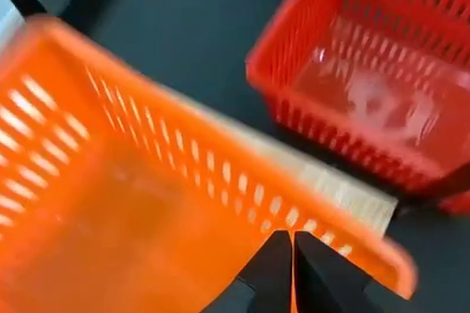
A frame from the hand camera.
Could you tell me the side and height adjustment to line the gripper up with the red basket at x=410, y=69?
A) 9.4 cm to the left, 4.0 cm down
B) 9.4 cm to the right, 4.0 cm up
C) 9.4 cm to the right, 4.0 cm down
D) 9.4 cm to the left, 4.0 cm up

B

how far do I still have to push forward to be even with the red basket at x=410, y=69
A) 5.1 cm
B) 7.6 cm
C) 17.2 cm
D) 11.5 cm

C

